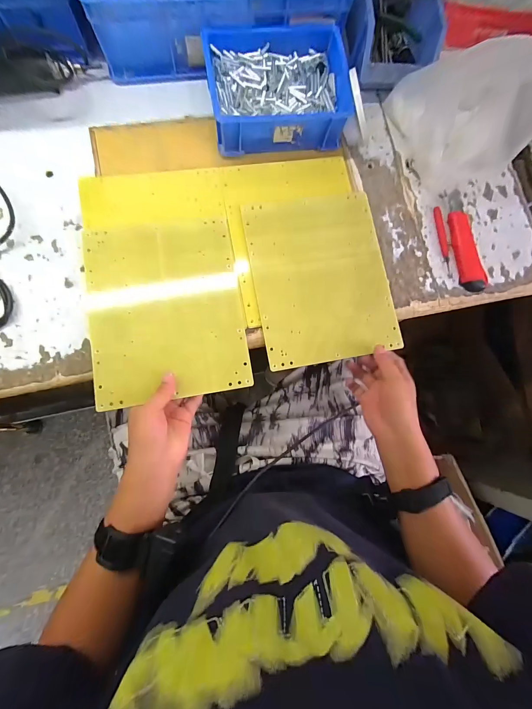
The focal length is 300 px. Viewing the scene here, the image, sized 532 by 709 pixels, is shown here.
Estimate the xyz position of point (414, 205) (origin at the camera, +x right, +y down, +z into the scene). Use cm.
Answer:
(23.3, -23.4, 46.3)

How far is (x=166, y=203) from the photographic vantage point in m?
0.42

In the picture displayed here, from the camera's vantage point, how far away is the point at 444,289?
44.8cm

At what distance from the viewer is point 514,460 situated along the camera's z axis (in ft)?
2.69

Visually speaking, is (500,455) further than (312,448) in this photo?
Yes

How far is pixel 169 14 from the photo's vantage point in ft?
1.25

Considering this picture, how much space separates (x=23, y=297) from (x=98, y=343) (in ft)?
0.39

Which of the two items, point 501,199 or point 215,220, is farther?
point 501,199

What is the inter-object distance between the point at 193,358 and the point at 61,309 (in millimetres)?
184

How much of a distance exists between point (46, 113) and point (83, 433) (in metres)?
0.96

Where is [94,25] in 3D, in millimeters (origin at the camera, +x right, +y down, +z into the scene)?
(-218, -418, 374)

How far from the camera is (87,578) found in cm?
30.9

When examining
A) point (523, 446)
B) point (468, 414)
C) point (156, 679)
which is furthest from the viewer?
point (468, 414)

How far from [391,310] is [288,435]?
10.14 inches

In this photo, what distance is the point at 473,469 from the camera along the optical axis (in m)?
0.89

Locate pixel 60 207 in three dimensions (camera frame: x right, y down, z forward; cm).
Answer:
(-28.6, -20.4, 41.0)

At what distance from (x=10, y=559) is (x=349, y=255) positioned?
137.9 centimetres

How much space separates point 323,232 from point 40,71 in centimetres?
44.0

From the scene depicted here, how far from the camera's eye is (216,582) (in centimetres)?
27.5

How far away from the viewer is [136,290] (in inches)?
15.37

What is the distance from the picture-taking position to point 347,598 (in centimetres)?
23.0

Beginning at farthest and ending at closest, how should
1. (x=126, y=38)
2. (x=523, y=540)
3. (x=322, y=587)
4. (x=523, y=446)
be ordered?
(x=523, y=446)
(x=523, y=540)
(x=126, y=38)
(x=322, y=587)

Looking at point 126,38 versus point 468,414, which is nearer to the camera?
point 126,38
